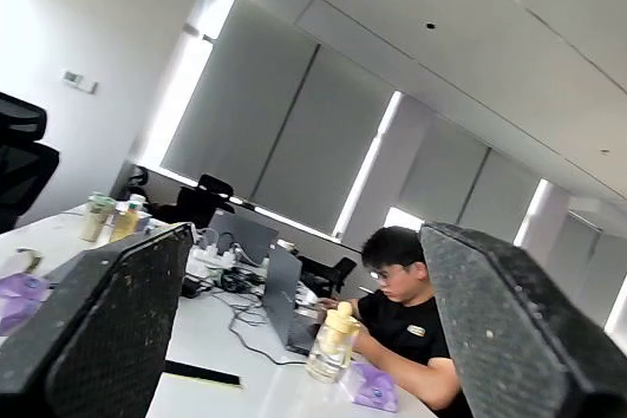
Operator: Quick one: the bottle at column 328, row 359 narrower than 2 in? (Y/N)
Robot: N
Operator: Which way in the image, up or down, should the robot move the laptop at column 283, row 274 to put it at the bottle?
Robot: down
